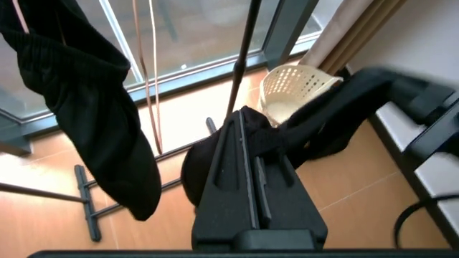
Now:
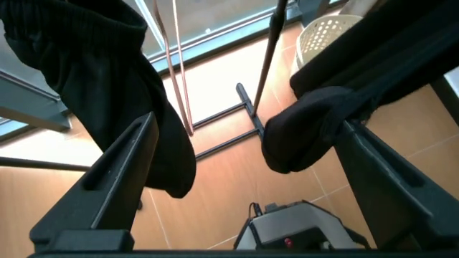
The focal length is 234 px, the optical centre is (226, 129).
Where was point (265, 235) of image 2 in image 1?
out of view
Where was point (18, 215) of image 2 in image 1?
out of view
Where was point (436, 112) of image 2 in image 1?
[379, 151]
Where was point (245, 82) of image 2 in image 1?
[214, 117]
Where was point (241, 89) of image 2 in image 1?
[210, 124]
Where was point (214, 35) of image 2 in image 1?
[189, 72]
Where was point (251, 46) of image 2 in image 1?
[221, 85]
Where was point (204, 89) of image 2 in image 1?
[176, 121]
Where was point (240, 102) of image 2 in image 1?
[209, 135]
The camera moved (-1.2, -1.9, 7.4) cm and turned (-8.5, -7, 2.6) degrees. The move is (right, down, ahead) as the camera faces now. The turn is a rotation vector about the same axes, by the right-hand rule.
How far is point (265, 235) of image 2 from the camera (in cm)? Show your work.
Same point in image 1: out of view, so can't triangulate
Depth by eye ≈ 92.4 cm
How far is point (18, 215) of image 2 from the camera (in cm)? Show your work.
Same point in image 1: out of view, so can't triangulate
Depth by eye ≈ 118.2 cm
